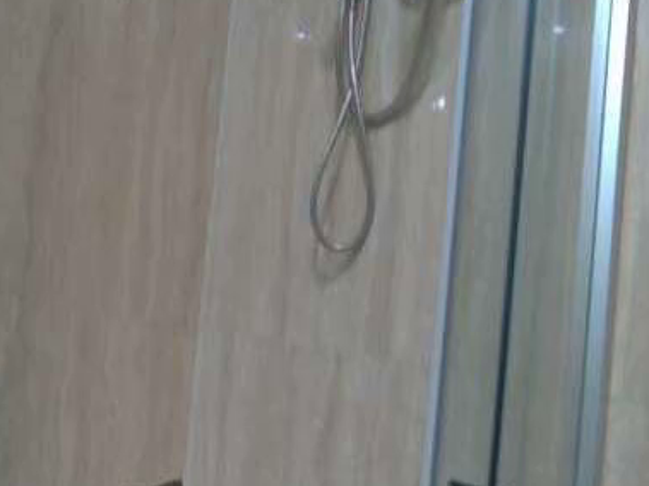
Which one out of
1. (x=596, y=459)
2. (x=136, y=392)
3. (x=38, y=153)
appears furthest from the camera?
(x=136, y=392)

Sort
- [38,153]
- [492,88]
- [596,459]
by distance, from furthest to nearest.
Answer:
[38,153], [596,459], [492,88]

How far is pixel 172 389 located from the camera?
4.171 feet

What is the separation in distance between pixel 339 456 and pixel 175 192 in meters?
0.590

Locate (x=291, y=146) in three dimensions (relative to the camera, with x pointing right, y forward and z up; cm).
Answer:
(-7.1, 125.3, 15.8)

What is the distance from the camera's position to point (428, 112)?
1.086 m

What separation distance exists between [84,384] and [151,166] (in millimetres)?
384

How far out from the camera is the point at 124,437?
116.5 centimetres

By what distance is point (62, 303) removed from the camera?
1064 millimetres

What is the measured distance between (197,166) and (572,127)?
81.4cm

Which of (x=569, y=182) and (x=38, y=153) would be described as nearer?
(x=569, y=182)

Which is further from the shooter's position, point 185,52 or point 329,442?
point 185,52

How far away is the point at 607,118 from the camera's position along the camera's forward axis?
855 millimetres

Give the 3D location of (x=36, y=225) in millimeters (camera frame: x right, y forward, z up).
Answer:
(-541, 1027, 26)

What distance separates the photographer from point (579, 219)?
858mm

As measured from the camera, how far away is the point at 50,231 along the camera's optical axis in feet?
3.438

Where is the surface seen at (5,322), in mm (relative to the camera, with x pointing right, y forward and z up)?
(-578, 975, -108)

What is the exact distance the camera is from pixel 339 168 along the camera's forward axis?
1176mm

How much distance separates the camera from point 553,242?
2.889 feet

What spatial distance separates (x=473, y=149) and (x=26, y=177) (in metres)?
0.838

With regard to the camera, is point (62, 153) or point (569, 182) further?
point (62, 153)

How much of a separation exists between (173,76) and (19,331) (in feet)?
1.793

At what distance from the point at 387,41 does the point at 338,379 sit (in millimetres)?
516
